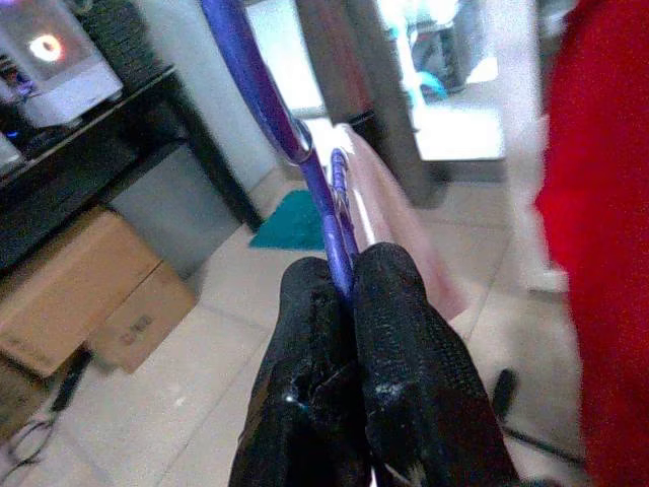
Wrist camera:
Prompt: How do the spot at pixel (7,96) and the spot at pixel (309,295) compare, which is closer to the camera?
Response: The spot at pixel (309,295)

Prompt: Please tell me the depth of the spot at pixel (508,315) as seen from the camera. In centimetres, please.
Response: 97.3 cm

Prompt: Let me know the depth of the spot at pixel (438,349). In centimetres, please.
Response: 6.3 cm

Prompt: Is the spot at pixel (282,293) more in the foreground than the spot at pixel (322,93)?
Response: Yes

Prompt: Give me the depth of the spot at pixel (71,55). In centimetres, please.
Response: 104.0 cm

